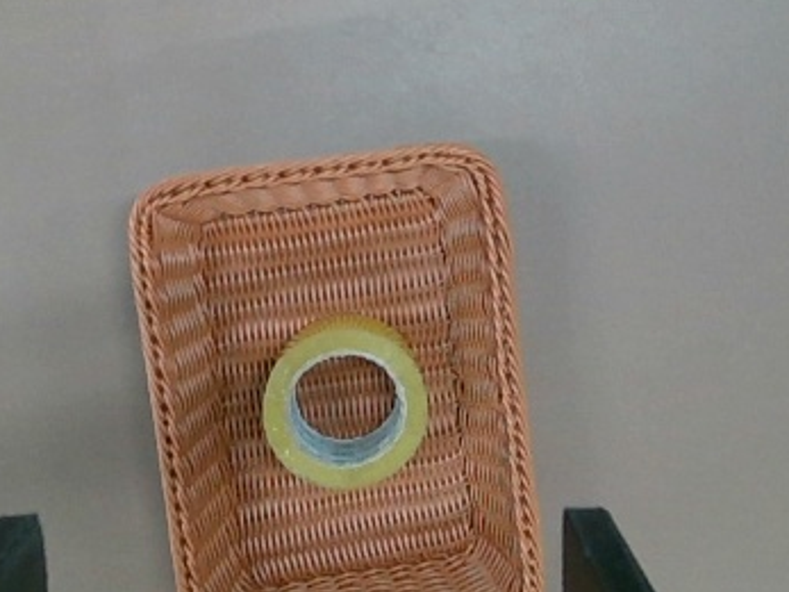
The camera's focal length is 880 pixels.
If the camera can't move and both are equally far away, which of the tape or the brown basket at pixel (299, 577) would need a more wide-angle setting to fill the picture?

The brown basket.

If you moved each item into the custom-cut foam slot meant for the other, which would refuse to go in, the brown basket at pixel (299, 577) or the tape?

The brown basket.

